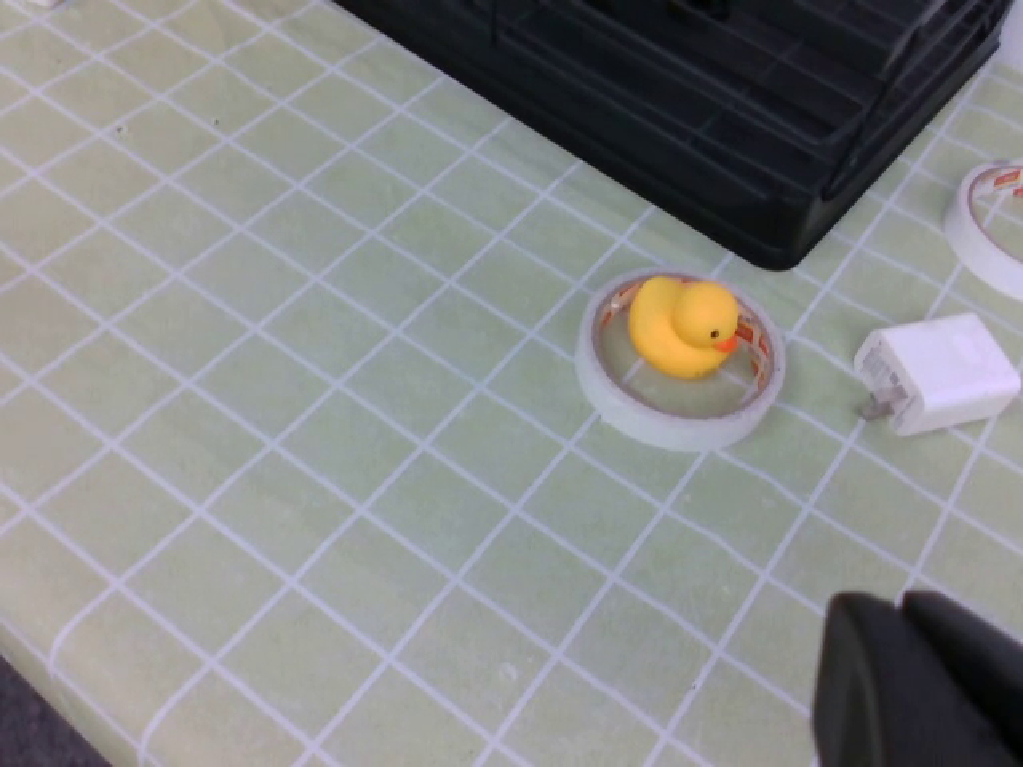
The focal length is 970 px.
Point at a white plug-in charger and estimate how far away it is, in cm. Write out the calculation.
Position in the image: (935, 374)
Edges: (926, 322), (947, 427)
Span in the image = sqrt((947 - 926)^2 + (427 - 322)^2) = 107 px
Actual span ≈ 4.5 cm
Depth = focal length * actual span / span in the image = 970 * 4.5 / 107 = 40.8 cm
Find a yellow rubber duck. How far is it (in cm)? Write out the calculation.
Position in the image: (683, 323)
Edges: (629, 322), (734, 334)
Span in the image = sqrt((734 - 629)^2 + (334 - 322)^2) = 106 px
Actual span ≈ 4.4 cm
Depth = focal length * actual span / span in the image = 970 * 4.4 / 106 = 40.3 cm
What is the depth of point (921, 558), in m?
0.38
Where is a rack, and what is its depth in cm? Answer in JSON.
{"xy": [740, 112], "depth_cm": 47.3}
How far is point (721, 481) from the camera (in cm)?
38.4
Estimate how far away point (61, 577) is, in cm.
33.1
